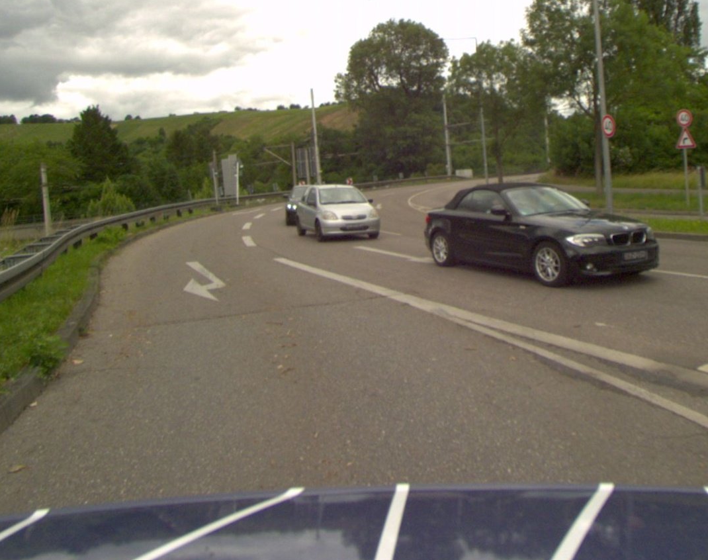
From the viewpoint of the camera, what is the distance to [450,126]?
76.7 metres

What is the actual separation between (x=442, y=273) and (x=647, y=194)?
1960 cm

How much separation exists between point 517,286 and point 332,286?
2895 millimetres

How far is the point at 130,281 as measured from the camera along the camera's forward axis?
11678 millimetres

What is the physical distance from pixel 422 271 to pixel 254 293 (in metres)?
2.96

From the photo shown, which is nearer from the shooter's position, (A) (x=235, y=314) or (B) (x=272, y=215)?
(A) (x=235, y=314)

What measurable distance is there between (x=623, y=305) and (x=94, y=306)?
23.7 ft

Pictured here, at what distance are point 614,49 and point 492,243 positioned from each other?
1859 cm

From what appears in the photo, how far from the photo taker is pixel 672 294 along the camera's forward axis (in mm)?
7752

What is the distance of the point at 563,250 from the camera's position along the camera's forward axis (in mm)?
7923

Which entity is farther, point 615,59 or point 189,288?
point 615,59

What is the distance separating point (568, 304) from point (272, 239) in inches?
473

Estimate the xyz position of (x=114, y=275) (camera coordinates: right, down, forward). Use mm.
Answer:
(-4646, -151, 12527)

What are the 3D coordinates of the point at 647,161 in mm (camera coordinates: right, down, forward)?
(19560, -7745, 37543)

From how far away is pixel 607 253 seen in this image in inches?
308

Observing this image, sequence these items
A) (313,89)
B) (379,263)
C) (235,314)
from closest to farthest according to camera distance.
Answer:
(235,314) < (379,263) < (313,89)

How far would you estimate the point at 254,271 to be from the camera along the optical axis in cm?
1203

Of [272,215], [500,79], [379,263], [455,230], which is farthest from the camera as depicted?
[500,79]

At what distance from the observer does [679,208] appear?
65.5 feet

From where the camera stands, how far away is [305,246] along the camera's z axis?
52.3 feet

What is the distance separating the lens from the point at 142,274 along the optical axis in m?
12.5

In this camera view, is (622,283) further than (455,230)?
No

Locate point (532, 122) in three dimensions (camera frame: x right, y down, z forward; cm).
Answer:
(1199, -1033, 3799)
